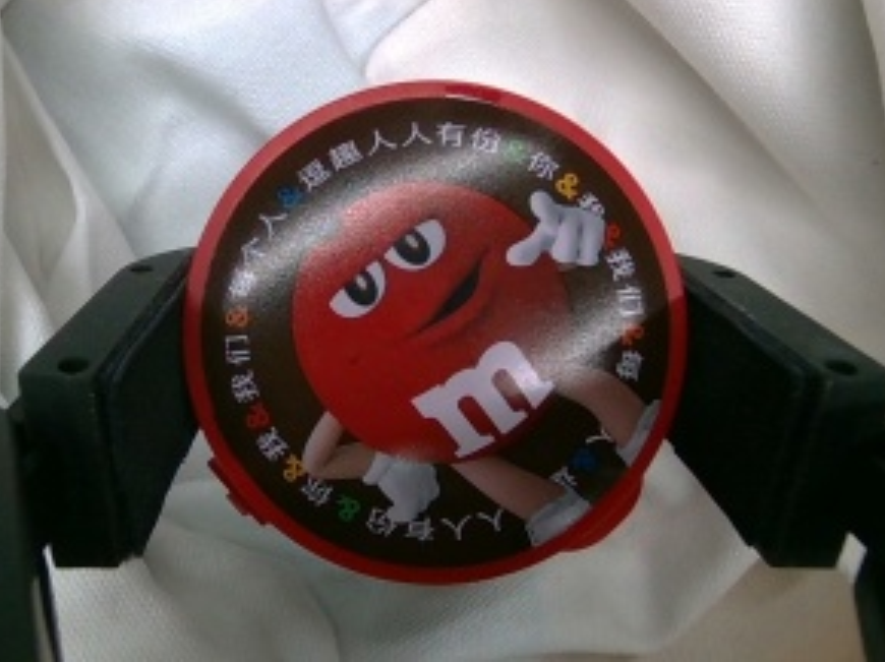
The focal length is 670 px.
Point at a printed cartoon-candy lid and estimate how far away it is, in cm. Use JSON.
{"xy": [437, 315], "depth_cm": 7.3}
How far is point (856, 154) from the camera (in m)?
0.132
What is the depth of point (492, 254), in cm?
7.4
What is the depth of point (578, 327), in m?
0.074
